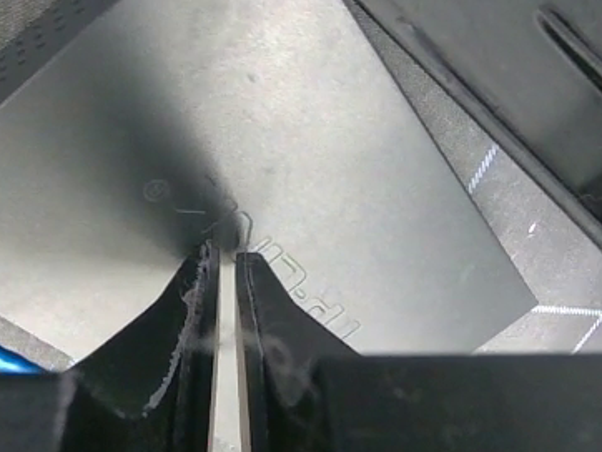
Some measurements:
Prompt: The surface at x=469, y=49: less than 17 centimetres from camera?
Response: yes

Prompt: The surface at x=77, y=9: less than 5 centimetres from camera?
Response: no

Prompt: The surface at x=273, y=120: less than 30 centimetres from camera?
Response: yes

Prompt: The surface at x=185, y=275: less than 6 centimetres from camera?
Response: no

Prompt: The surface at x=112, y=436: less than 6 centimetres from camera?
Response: yes

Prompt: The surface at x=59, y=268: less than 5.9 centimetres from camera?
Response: no

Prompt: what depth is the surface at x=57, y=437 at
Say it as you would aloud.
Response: three centimetres

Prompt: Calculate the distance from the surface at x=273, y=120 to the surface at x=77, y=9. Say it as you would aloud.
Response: four centimetres

